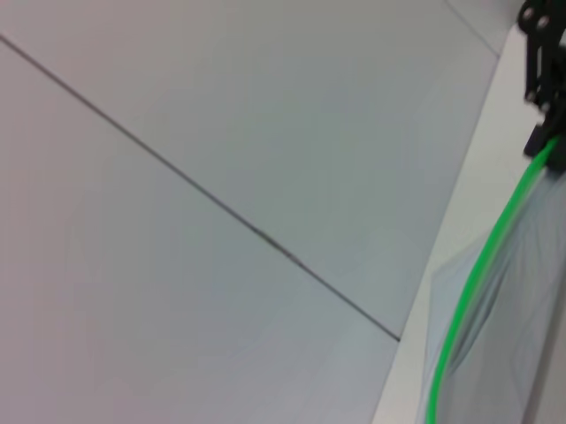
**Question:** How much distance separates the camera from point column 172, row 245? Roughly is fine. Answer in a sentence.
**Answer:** In this image, the depth of point column 172, row 245 is roughly 0.39 metres.

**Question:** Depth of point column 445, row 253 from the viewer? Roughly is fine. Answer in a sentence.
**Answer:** The distance from the camera to point column 445, row 253 is 0.51 metres.

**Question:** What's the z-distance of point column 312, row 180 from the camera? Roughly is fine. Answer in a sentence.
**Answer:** Point column 312, row 180 has a depth from the camera of 0.47 metres.

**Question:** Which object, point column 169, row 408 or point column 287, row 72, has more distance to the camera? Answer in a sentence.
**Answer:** In terms of distance to the camera, between point column 169, row 408 and point column 287, row 72 the larger belongs to point column 287, row 72.

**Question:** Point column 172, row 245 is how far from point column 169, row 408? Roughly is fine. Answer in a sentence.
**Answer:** The vector from point column 169, row 408 to point column 172, row 245 has a length of 0.11 metres.

